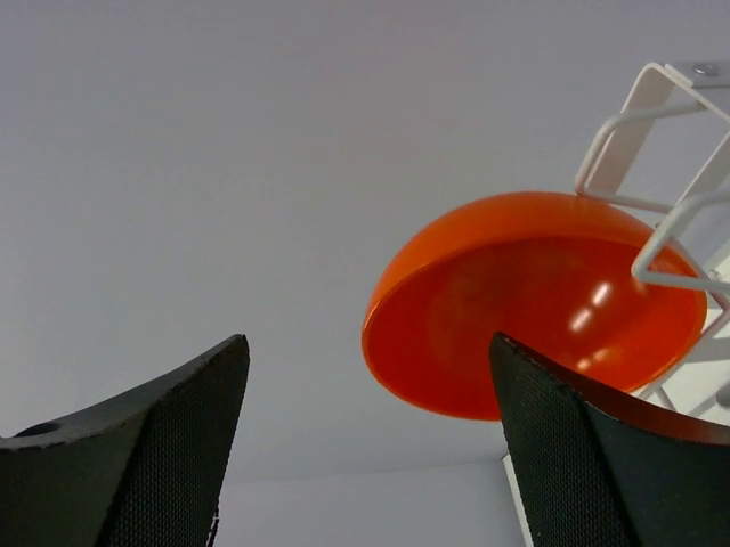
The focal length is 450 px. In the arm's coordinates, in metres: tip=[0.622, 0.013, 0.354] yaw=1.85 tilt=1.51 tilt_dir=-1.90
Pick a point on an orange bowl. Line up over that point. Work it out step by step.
Orange bowl: at (530, 267)
Spot straight below the gripper: (650, 326)
Offset right in the picture ~ -0.020 m
Offset up in the picture ~ 0.016 m
Picture right, in the arm's axes = (cos(yaw), sin(yaw)) = (cos(1.85), sin(1.85)) = (-0.276, 0.961)
Picture up, in the arm's axes = (-sin(yaw), cos(yaw)) = (-0.961, -0.276)
Move = offset right * picture right + offset up * picture up = -0.020 * (-0.276, 0.961) + 0.016 * (-0.961, -0.276) = (-0.010, -0.024) m
New position = tip + move = (0.622, 0.013) + (-0.010, -0.024) = (0.612, -0.011) m
Length of the move = sqrt((-0.010)**2 + (-0.024)**2) = 0.026 m
Lined up already (within 0.02 m)? 0.026 >= 0.02, so no
